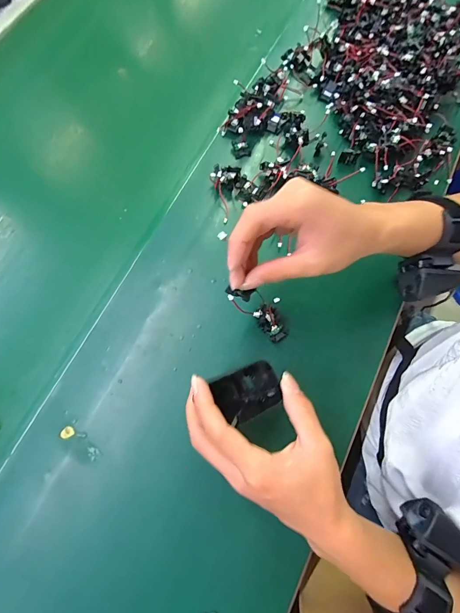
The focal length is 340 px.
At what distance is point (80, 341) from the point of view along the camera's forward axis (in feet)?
1.206

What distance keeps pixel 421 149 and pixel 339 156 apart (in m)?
0.098

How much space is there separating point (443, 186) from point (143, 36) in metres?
1.020

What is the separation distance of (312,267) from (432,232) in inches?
4.50

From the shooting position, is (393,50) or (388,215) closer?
(388,215)

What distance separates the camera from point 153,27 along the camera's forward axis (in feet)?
3.184

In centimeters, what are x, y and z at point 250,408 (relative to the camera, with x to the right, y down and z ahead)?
(1.7, 9.3, 30.5)

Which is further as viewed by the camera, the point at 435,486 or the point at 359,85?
the point at 359,85

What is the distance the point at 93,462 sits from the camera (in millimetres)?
329

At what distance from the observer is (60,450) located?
329 mm

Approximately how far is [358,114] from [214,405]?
16.33 inches

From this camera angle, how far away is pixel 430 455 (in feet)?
1.093

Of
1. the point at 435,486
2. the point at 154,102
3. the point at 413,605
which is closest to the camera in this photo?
the point at 413,605

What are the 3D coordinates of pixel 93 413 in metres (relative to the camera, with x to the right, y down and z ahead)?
(-0.141, 0.110, 0.340)

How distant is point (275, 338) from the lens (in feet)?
1.199

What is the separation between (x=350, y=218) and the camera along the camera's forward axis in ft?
0.866

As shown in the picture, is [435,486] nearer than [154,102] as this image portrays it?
Yes

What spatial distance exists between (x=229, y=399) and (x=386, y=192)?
0.324 metres

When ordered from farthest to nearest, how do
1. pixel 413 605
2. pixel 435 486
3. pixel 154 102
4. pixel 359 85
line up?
1. pixel 154 102
2. pixel 359 85
3. pixel 435 486
4. pixel 413 605

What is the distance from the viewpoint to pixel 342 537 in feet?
0.832

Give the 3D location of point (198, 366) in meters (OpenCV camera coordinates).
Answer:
(-0.035, 0.066, 0.367)

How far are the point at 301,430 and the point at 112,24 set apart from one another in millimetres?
1220

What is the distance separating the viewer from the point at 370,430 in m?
0.447
